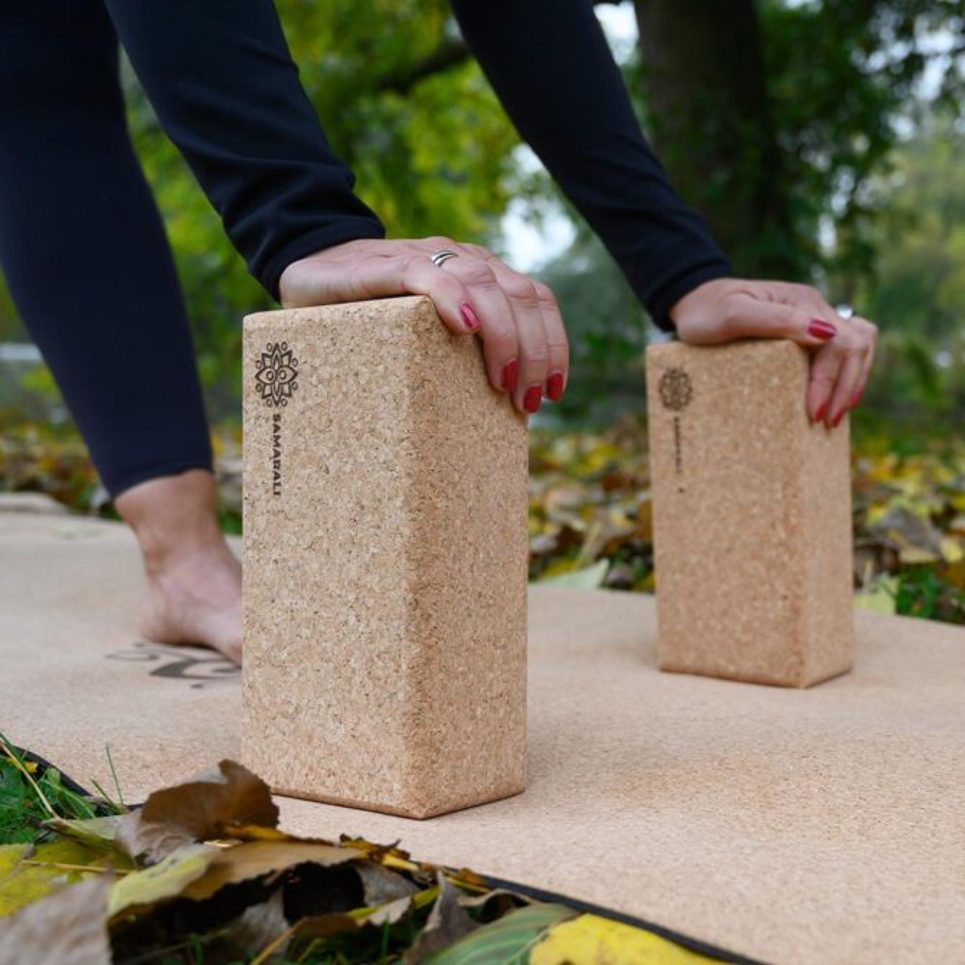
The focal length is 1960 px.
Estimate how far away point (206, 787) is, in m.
0.78
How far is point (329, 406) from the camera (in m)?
0.86
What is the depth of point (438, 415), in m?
0.84
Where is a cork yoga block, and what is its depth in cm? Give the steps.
Location: (380, 560)
Opposite edges: (363, 306), (406, 815)
Apparent size = sqrt((406 - 363)**2 + (815 - 306)**2) = 511 px
Physical size ~ 22.5 cm
Distance from the camera = focal length * physical size / apparent size = 1960 * 22.5 / 511 = 86.3 cm
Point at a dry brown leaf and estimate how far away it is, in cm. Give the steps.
Location: (264, 863)
Opposite edges: (182, 892), (360, 851)
Apparent size = sqrt((360 - 182)**2 + (892 - 851)**2) = 183 px
Physical size ~ 7.0 cm
Distance from the camera = focal length * physical size / apparent size = 1960 * 7.0 / 183 = 75.0 cm
